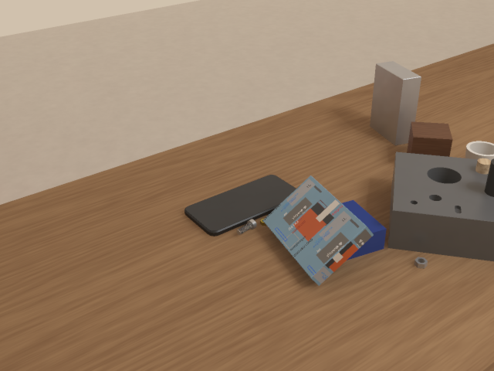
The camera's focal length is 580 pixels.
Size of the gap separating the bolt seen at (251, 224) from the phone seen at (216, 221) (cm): 0.5
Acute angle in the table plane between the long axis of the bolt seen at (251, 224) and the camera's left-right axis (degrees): 45
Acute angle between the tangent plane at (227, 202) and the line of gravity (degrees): 90
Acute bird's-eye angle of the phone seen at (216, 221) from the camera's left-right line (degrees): 36
